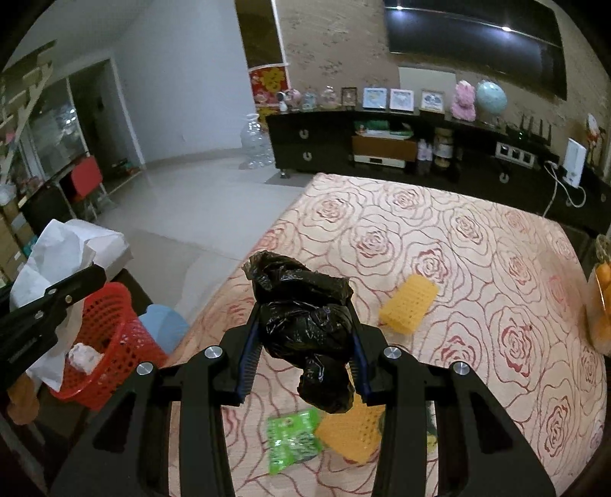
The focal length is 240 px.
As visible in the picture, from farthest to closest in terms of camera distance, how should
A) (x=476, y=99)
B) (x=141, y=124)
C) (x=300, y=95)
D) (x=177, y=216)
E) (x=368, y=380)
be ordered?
(x=141, y=124)
(x=177, y=216)
(x=300, y=95)
(x=476, y=99)
(x=368, y=380)

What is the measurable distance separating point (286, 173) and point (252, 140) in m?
0.461

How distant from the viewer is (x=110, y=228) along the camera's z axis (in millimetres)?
1570

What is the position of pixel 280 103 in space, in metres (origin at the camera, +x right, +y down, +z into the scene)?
(-0.138, -0.913, 1.242)

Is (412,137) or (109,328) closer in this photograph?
(109,328)

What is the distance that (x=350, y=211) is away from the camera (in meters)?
0.417

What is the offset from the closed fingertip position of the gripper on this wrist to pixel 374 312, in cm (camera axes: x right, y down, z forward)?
(8.2, 3.4, 13.1)

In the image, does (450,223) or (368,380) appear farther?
(450,223)

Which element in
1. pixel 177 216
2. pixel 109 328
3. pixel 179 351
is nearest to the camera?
pixel 179 351

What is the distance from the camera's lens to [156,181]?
2.152 meters

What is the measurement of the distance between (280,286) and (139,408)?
0.242 ft

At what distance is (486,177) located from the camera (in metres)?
0.843

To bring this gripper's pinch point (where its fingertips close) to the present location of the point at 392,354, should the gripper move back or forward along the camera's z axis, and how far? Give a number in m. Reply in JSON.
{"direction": "back", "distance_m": 0.056}

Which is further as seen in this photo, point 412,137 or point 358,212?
point 412,137

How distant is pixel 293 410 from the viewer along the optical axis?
0.620ft

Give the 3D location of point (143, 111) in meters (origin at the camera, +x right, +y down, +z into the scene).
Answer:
(-2.108, -1.858, 2.159)

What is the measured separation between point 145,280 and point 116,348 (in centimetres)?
98.8

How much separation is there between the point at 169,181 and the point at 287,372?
7.832 ft

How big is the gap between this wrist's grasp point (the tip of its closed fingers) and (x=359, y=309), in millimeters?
156

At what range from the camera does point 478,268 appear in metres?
0.277

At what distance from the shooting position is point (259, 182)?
5.040 ft

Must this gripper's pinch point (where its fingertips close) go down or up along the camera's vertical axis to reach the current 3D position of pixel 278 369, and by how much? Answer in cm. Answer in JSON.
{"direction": "down", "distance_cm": 8.6}

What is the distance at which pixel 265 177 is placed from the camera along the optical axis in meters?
1.565

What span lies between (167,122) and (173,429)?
9.919 feet

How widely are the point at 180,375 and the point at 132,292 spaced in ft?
2.230

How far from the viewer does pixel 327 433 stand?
0.496 ft

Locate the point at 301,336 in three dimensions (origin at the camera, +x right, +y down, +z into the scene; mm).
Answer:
(-1, 33, 89)
